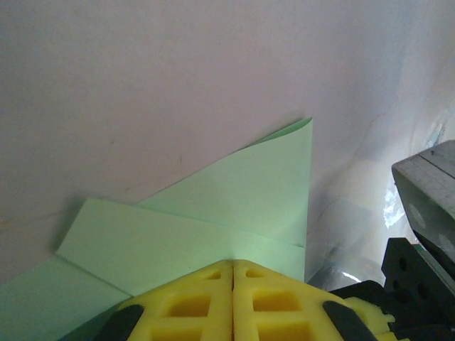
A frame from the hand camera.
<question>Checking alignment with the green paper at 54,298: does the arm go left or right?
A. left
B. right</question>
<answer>A</answer>
